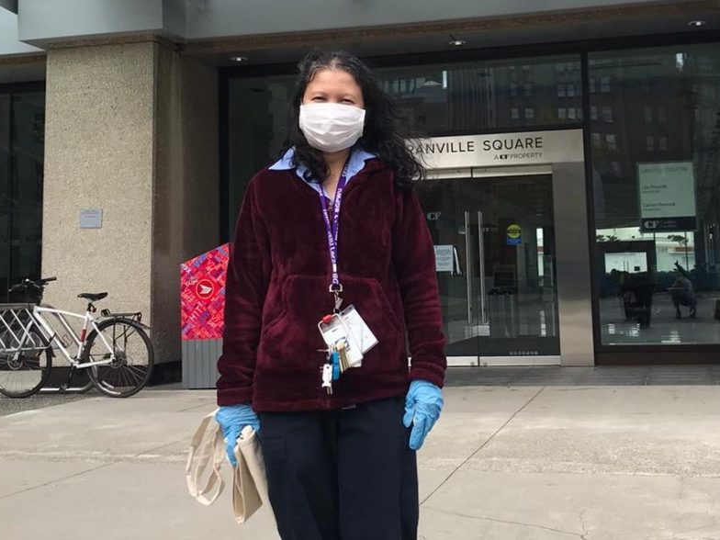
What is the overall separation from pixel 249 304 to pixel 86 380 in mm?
7668

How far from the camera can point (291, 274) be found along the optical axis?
213cm

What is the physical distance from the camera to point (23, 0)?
9.16 meters

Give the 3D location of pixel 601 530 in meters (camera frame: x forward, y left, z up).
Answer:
(3.53, -1.15, -1.24)

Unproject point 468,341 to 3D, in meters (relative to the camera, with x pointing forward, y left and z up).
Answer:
(10.19, -1.49, -0.98)

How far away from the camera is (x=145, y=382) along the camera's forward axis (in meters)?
8.41

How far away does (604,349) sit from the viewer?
31.3 feet

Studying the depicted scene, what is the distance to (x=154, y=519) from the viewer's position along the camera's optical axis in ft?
13.2

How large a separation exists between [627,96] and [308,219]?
335 inches

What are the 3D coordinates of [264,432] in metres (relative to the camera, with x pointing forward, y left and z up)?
(2.12, 0.27, -0.46)

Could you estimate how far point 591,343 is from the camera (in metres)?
9.50

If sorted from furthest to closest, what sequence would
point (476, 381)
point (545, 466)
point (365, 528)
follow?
1. point (476, 381)
2. point (545, 466)
3. point (365, 528)

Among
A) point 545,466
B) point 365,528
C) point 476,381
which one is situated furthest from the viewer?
point 476,381

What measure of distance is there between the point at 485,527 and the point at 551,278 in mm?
6558

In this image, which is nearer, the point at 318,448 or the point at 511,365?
the point at 318,448

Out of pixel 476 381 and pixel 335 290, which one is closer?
pixel 335 290

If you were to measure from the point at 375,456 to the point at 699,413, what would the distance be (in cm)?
495

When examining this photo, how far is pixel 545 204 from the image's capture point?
9886 mm

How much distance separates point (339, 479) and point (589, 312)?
801cm

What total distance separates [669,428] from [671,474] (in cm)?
129

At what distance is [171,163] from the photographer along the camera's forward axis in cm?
943

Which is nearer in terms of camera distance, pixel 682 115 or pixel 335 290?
pixel 335 290

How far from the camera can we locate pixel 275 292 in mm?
2154
